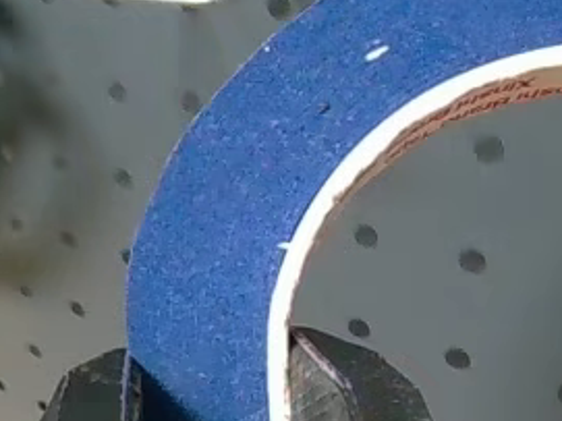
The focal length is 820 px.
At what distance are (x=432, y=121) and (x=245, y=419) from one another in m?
0.04

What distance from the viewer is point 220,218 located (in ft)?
0.33

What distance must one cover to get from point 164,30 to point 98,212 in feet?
0.20

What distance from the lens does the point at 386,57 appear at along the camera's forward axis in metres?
0.10

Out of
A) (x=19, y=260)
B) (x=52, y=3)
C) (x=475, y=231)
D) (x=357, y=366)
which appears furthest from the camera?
(x=19, y=260)

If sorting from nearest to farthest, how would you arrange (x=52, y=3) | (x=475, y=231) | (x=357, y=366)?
1. (x=357, y=366)
2. (x=475, y=231)
3. (x=52, y=3)

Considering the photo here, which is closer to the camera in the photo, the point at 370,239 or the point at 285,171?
the point at 285,171

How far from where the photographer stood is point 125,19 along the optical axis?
0.681 ft

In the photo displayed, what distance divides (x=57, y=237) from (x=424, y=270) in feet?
0.38

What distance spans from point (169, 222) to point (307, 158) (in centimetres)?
1.8

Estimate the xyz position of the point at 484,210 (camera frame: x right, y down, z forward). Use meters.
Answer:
(0.040, 0.001, 0.178)

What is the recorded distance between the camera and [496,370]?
0.619ft

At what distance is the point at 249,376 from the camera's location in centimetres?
9.3

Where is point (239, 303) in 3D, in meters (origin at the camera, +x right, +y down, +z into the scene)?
(-0.005, 0.011, 0.096)

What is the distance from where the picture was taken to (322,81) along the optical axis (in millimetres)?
104

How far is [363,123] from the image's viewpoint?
0.10 meters

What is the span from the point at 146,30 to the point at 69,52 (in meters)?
0.03

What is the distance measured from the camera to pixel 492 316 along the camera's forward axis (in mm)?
185

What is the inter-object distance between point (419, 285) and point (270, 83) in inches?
3.82

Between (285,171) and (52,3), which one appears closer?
(285,171)

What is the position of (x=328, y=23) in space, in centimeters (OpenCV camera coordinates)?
(0.5, -2.2, 10.6)

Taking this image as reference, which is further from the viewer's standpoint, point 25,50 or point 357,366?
point 25,50

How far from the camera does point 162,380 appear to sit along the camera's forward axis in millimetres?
94
